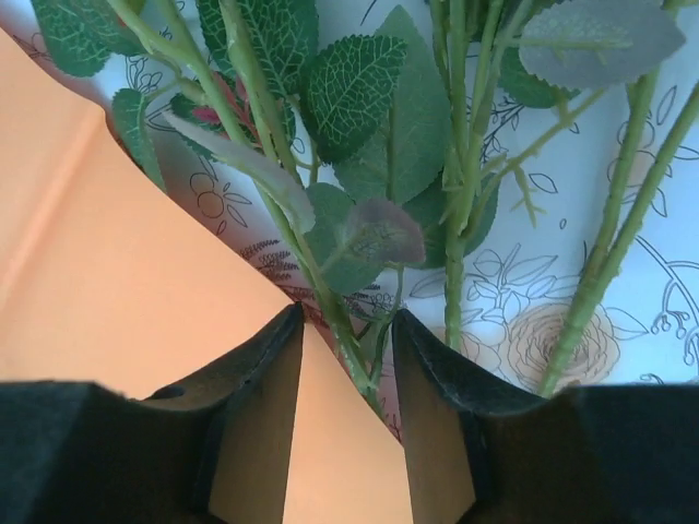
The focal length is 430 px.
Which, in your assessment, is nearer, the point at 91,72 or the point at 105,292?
the point at 91,72

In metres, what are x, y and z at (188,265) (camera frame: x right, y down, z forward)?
(-0.065, 0.002, 0.171)

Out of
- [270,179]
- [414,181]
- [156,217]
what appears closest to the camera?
[270,179]

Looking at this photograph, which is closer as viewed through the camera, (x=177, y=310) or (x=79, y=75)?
(x=79, y=75)

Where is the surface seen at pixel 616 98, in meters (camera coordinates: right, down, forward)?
(0.074, -0.045, 0.119)

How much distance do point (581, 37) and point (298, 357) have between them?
11.0 centimetres

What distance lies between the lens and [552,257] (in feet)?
0.46

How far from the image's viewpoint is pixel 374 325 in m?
0.16

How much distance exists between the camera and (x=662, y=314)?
13.9 centimetres

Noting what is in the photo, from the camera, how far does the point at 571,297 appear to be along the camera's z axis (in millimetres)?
144

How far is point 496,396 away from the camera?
0.237 feet

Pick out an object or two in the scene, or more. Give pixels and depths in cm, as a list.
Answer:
- thin stem (324,293): 11.5 cm

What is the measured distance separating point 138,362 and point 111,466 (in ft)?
0.59

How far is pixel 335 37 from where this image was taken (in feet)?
0.42

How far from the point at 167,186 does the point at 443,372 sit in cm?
12.3

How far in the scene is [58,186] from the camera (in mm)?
169

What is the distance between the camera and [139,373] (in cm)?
20.0

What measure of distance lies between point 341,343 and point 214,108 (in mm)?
73
